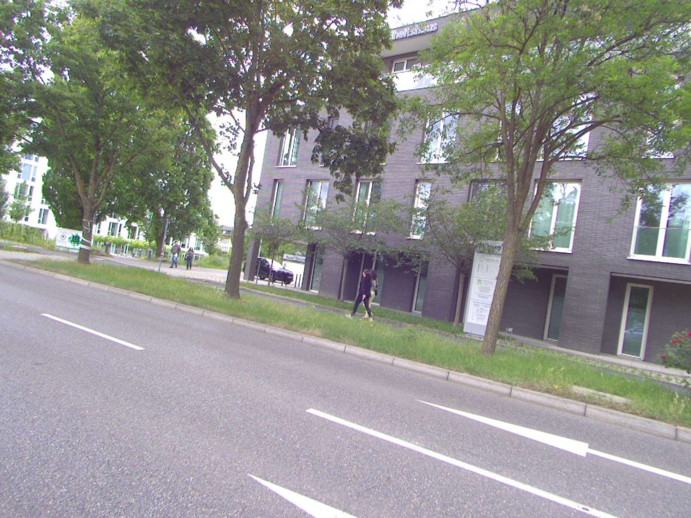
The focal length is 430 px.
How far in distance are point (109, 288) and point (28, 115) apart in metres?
10.2

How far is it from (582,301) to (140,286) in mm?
14902

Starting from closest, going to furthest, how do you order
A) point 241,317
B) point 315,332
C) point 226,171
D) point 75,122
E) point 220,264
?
point 315,332
point 241,317
point 226,171
point 75,122
point 220,264

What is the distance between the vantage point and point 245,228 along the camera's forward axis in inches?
506

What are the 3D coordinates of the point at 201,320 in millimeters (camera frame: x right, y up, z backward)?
(-3222, -1324, -9616)

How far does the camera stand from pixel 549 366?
8.28 m

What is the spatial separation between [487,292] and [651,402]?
713cm

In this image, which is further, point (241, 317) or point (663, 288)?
point (663, 288)

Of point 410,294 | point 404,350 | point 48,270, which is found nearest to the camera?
point 404,350

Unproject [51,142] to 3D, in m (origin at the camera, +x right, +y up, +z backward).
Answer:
(-13.49, 5.12, -20.02)

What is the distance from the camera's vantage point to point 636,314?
618 inches

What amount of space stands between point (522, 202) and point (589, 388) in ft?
11.7

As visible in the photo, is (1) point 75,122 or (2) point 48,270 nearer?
(2) point 48,270

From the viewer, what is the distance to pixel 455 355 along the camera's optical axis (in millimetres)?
7520

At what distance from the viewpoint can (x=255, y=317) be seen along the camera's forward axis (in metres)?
9.63

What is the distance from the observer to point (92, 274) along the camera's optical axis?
14.2m

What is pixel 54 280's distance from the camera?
44.0ft

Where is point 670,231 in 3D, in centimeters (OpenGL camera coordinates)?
(1104, 91, -1424)

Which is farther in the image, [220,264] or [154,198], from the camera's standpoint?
[220,264]

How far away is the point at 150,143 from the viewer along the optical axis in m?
16.8

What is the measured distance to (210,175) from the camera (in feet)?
118

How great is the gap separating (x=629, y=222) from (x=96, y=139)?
20452mm

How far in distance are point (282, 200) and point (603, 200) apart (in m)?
16.6
